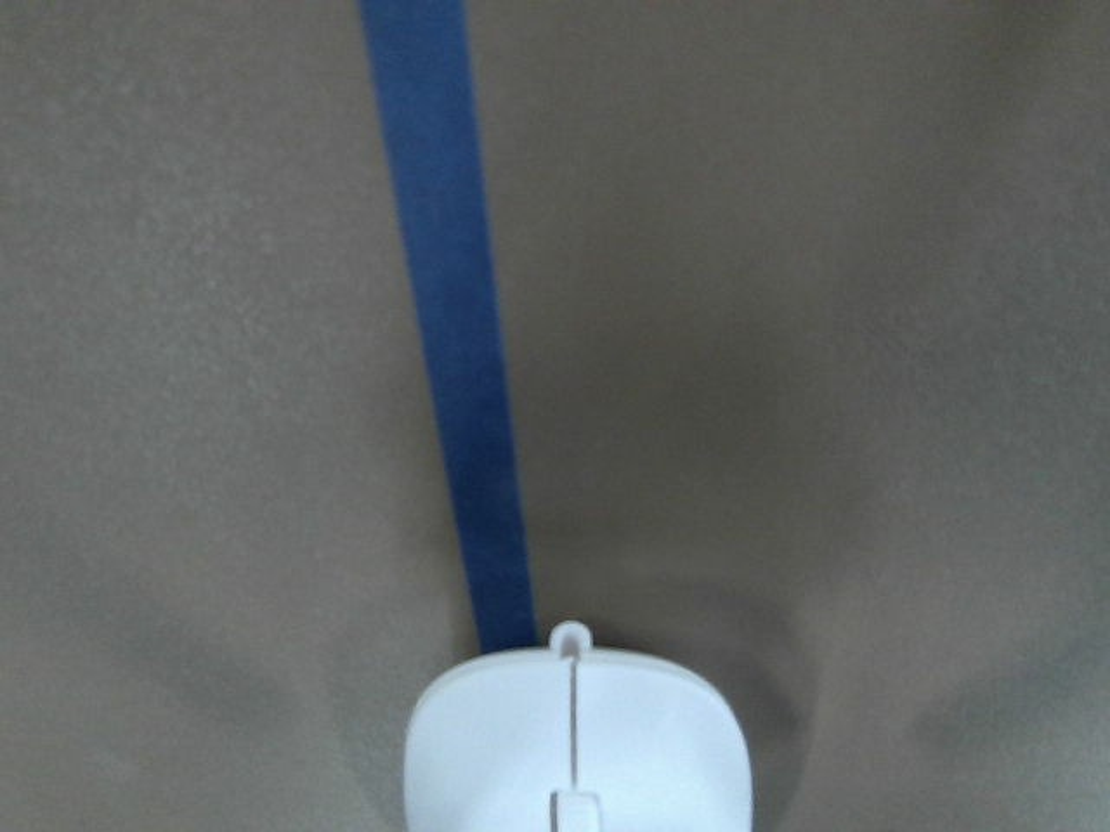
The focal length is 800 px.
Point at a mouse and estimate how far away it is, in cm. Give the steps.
Position in the image: (568, 735)
Opposite edges: (408, 726), (739, 726)
Size in pixels = 739 − 408 = 331 px
True size ≈ 5.2 cm
Depth = focal length × true size ÷ size in pixels = 800 × 5.2 ÷ 331 = 12.6 cm
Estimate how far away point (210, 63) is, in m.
0.080
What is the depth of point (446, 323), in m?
0.097
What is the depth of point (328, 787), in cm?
17.0
